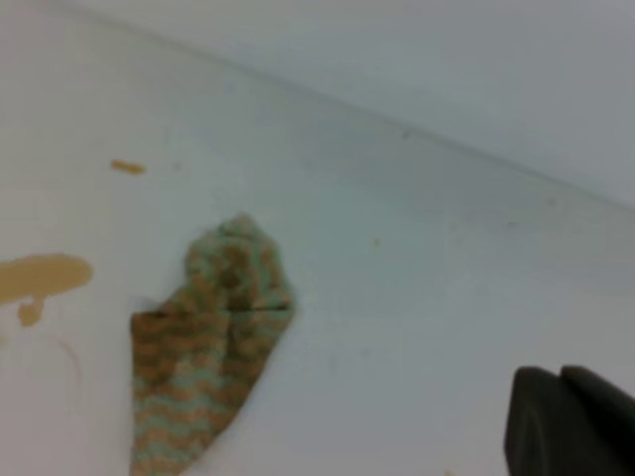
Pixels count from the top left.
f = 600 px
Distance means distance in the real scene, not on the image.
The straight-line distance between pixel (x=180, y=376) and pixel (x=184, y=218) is 0.105 m.
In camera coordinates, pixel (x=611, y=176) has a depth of 0.406 m.
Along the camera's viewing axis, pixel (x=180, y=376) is 0.333 m out.
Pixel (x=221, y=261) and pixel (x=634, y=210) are 0.284 m apart.
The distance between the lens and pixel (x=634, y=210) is 0.419 m.
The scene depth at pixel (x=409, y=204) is 0.408 m.
